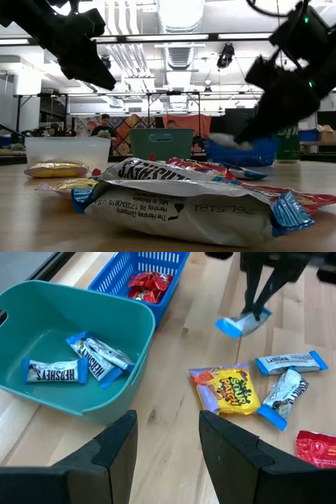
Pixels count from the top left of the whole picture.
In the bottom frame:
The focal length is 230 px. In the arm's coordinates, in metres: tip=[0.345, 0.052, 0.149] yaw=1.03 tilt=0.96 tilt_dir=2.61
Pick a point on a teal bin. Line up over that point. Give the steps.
Teal bin: at (55, 350)
Where the gripper would land: (161, 482)
Error right in the image ~ -0.148 m
Error up in the image ~ 0.176 m
Image right, in the arm's axes = (cos(yaw), sin(yaw)) = (cos(1.03), sin(1.03)) = (0.515, 0.857)
Image up, in the arm's axes = (-sin(yaw), cos(yaw)) = (-0.857, 0.515)
Move = error right * image right + error up * image up = -0.148 * (0.515, 0.857) + 0.176 * (-0.857, 0.515) = (-0.227, -0.036) m
Goal = tip + move = (0.345, 0.052) + (-0.227, -0.036) = (0.118, 0.016) m
Distance to move = sqrt((-0.227)**2 + (-0.036)**2) = 0.230 m
Already lined up (within 0.02 m)? 0.230 >= 0.02, so no
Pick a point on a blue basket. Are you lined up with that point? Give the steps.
Blue basket: at (131, 272)
Where the gripper would land: (161, 482)
Error right in the image ~ -0.043 m
Error up in the image ~ 0.351 m
Image right, in the arm's axes = (cos(yaw), sin(yaw)) = (cos(1.03), sin(1.03)) = (0.515, 0.857)
Image up, in the arm's axes = (-sin(yaw), cos(yaw)) = (-0.857, 0.515)
Move = error right * image right + error up * image up = -0.043 * (0.515, 0.857) + 0.351 * (-0.857, 0.515) = (-0.323, 0.144) m
Goal = tip + move = (0.345, 0.052) + (-0.323, 0.144) = (0.022, 0.196) m
Distance to move = sqrt((-0.323)**2 + 0.144**2) = 0.354 m
Lined up (within 0.02 m)? 0.354 >= 0.02, so no
